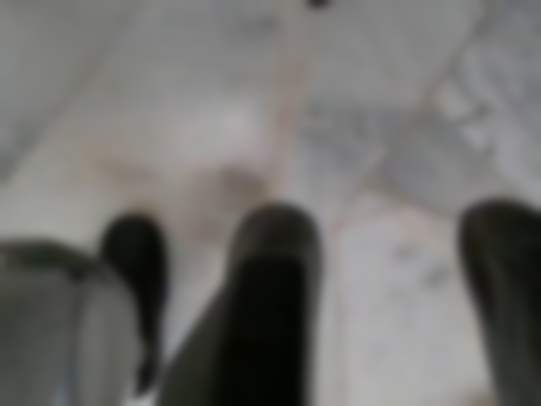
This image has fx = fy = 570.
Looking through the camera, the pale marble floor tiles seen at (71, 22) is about 23.8 in away.
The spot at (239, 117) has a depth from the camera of 24.5 in.
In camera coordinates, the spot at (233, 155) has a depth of 24.7 in.
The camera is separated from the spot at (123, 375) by 14.7 in.
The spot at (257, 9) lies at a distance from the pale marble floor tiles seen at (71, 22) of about 7.7 in.
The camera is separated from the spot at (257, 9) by 24.1 in.
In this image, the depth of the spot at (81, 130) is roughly 24.2 in.
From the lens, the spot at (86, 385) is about 11.7 in away.
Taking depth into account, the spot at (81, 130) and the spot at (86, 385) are 14.9 in apart.
